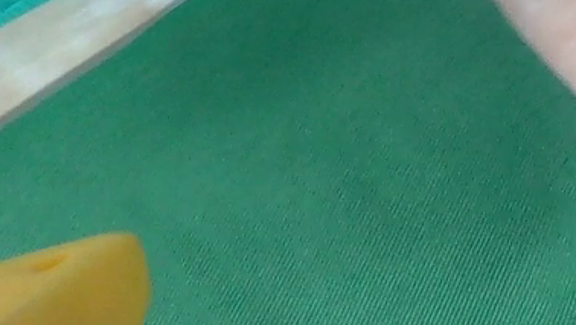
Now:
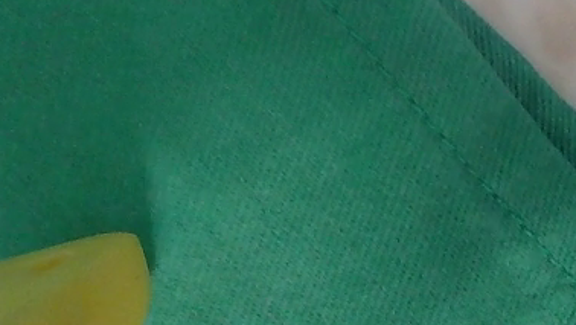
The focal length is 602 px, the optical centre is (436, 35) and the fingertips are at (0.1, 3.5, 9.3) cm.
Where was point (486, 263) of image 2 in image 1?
[565, 210]
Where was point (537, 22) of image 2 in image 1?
out of view
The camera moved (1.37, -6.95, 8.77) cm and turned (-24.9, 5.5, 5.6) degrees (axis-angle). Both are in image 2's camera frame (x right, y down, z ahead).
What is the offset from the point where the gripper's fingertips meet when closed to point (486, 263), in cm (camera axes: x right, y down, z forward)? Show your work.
Match in image 1: (565, 210)
Lens distortion: small
Corrected for the turn = (565, 210) rotated by (24.9, -5.5, -5.6) degrees = (505, -68)
Shift in y = -68 − 263 = -331 px
Pixels from centre = -68 − 35 = -103 px
Depth = (focal length × move down − pixels from centre × move ahead) / shift = (602 × (-6.95) − (-103) × 8.77) / (-331) = (-4183.9 − (-903.31)) / (-331) = -3280.59 / (-331) = 9.9 cm
Right of the camera = (x − centre x) × depth / focal length = (486 − 436) × 9.9 / 602 = 0.8 cm
Down from the camera = (y − centre y) × depth / focal length = (263 − 35) × 9.9 / 602 = 3.7 cm
From the fingertips = (right, down, depth) − fingertips = (0.8, 3.7, 9.9) − (0.1, 3.5, 9.3) = (0.7, 0.2, 0.6) cm
Would closing now pinch that exact spot? yes
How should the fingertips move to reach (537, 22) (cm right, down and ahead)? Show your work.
Match in image 1: out of view, so can't triangulate
Estimated depth ≈ 10.0 cm
Right of the camera = (x − centre x) × depth / focal length = (537 − 436) × 10.0 / 602 = 1.7 cm
Down from the camera = (y − centre y) × depth / focal length = (22 − 35) × 10.0 / 602 = -0.2 cm
From the fingertips = (right, down, depth) − fingertips = (1.7, -0.2, 10.0) − (0.1, 3.5, 9.3) = (1.6, -3.7, 0.7) cm
Would closing now pinch that exact spot? no
